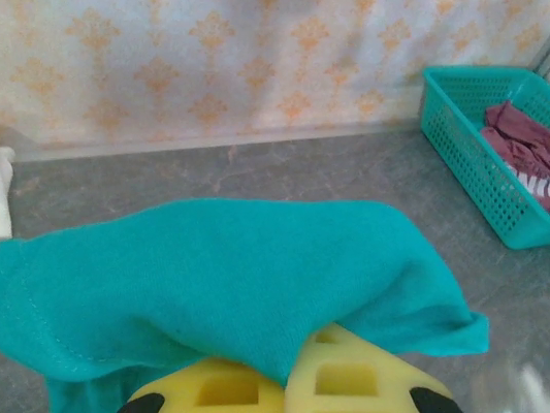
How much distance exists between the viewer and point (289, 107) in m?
0.662

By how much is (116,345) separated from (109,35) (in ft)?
1.617

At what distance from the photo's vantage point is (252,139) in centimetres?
64.5

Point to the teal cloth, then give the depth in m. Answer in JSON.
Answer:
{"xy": [216, 275], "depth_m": 0.077}

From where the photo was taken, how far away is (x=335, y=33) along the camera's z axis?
581 millimetres

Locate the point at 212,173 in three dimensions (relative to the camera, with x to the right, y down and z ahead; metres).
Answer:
(-0.090, -0.047, 0.582)

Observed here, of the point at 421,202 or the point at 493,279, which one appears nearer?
the point at 493,279

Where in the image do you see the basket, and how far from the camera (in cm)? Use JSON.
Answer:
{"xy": [474, 167], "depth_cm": 60.6}

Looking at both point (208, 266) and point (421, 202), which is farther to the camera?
point (421, 202)

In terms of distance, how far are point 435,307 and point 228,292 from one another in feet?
0.157

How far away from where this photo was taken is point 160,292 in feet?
0.257

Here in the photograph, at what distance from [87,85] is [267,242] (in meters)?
0.538

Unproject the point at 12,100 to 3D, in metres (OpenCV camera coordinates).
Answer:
(-0.333, -0.135, 0.514)

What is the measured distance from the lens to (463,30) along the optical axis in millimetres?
648

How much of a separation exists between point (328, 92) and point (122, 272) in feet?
2.043

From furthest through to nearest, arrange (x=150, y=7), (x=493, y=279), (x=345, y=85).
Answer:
(x=345, y=85)
(x=493, y=279)
(x=150, y=7)

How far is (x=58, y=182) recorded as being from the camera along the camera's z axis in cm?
52.7

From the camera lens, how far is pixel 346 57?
0.619 meters

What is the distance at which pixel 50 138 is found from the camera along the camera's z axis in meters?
0.571
